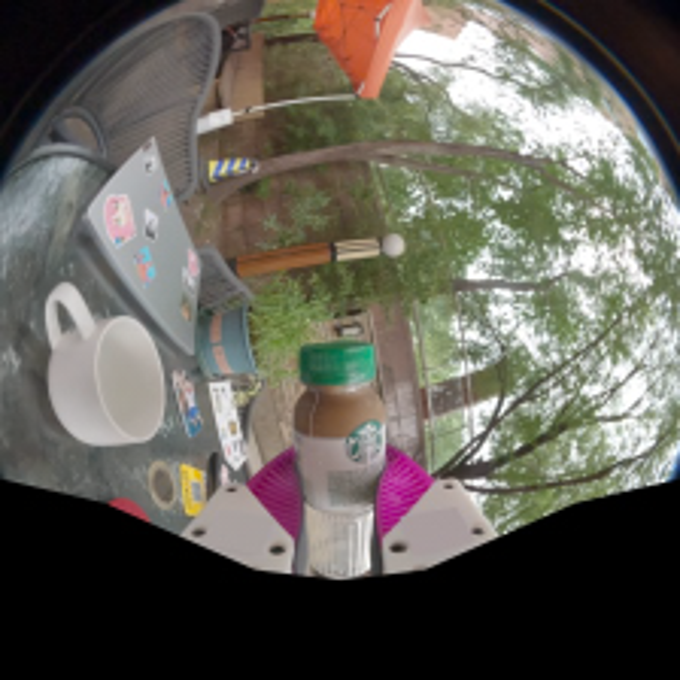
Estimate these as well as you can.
In camera coordinates, the surface at 141,465 has a depth of 0.22 m.
The surface at 356,204 appears at a camera distance of 2.94 m.
The distance from the camera to the surface at 435,229 is 2.95 m.
Measured from the camera, the surface at 356,277 is 2.94 m away.
